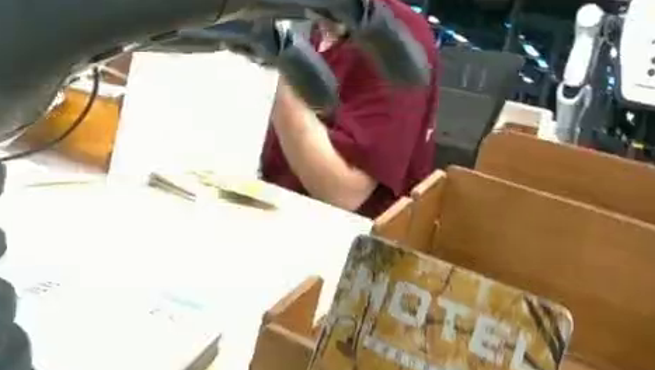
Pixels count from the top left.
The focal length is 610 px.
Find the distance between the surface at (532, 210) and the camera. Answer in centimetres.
It's roughly 20.6 cm from the lens.
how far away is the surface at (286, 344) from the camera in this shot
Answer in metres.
About 0.157 m from the camera.
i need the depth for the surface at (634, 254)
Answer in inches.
7.4 in, roughly.
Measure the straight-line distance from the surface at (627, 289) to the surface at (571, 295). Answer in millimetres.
Just about 18 mm.
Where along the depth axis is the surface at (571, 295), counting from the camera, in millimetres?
Roughly 201 mm from the viewpoint.
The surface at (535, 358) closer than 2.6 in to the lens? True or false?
False.
